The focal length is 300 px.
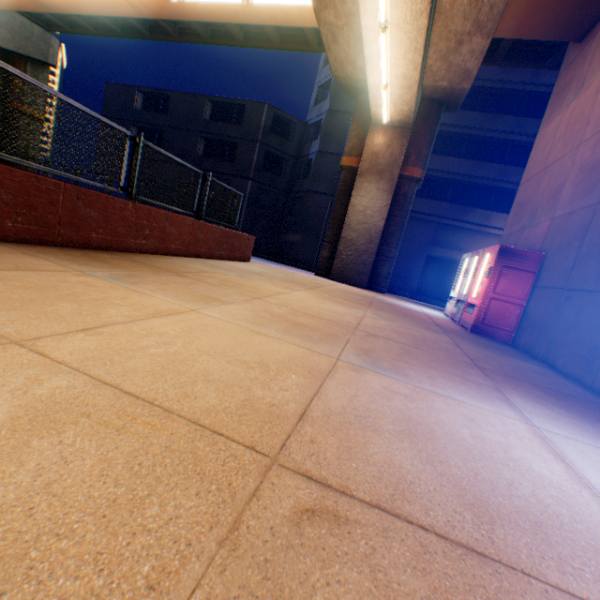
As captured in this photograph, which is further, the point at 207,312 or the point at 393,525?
the point at 207,312

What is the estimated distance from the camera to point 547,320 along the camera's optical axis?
5.45m

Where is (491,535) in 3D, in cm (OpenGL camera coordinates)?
(69, -85, -108)

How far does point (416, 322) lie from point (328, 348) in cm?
394

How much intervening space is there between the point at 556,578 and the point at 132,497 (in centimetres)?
136

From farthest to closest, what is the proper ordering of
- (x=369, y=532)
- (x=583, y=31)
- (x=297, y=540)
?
1. (x=583, y=31)
2. (x=369, y=532)
3. (x=297, y=540)

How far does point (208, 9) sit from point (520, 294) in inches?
497

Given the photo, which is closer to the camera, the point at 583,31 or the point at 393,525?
the point at 393,525

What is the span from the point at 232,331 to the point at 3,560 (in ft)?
6.52

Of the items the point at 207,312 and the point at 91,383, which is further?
the point at 207,312

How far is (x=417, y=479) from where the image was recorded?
1.28 metres

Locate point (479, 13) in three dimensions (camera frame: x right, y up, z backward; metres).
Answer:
(3.96, 6.32, -6.62)

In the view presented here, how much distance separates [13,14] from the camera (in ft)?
49.9

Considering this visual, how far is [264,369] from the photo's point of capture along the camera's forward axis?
200cm

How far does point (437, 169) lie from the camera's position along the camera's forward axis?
20.9m

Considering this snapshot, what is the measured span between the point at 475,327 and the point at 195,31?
17.5 metres

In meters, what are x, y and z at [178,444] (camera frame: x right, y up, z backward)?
(-0.46, -0.55, -1.13)

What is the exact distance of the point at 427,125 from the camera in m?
11.1

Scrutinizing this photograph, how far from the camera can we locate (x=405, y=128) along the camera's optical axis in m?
11.0

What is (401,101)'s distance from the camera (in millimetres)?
9570

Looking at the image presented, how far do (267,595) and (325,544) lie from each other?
228 mm

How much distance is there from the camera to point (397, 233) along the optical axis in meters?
11.8

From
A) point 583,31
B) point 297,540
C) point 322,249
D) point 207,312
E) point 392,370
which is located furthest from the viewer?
point 322,249
